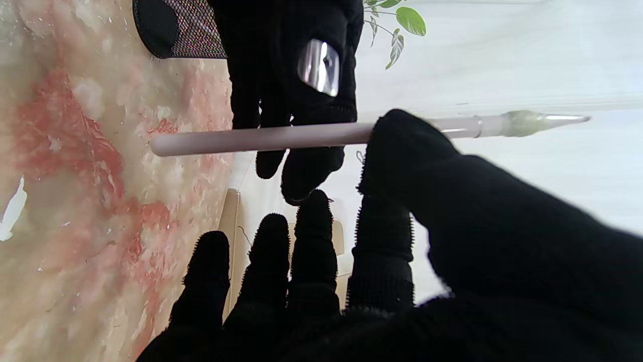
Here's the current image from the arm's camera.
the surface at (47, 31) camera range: 0.203 metres.
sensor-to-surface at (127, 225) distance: 0.305 metres.
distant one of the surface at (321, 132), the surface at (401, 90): The surface at (401, 90).
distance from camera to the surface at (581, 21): 0.816 metres.
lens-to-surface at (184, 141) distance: 0.118 metres.
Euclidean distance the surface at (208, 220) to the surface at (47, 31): 0.359 metres.
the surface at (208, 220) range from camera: 0.510 metres.
